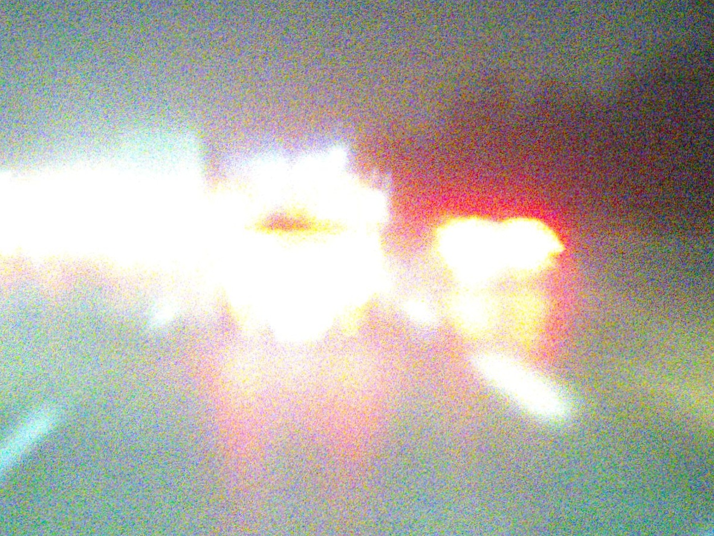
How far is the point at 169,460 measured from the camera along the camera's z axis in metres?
12.6

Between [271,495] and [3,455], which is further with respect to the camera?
[3,455]

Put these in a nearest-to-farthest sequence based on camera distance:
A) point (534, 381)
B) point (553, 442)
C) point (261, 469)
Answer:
point (261, 469)
point (553, 442)
point (534, 381)

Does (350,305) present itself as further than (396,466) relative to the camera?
Yes

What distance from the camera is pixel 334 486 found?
11690 mm

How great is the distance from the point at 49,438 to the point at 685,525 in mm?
5095

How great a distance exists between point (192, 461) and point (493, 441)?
2.24m

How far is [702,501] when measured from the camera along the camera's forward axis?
1123 centimetres

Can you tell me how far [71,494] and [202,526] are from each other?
3.82 ft

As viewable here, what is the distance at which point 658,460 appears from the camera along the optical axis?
1290cm

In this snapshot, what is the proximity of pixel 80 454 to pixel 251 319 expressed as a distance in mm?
8619

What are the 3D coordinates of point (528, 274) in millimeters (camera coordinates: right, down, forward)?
(3154, 111, 38073)

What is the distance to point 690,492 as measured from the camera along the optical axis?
1142 cm

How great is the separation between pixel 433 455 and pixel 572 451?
0.97 metres

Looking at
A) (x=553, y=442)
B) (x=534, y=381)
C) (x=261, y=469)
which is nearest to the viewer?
(x=261, y=469)

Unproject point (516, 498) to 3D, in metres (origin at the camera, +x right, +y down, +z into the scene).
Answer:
(0.85, 1.23, 11.16)

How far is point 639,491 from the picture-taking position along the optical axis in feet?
38.0

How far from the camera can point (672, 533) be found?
33.2ft

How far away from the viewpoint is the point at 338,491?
447 inches

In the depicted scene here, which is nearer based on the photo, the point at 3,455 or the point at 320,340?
the point at 3,455

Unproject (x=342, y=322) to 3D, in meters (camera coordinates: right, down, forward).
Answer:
(-0.15, 0.57, 21.61)

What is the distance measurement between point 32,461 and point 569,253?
2600 cm

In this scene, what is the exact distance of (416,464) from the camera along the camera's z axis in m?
12.5
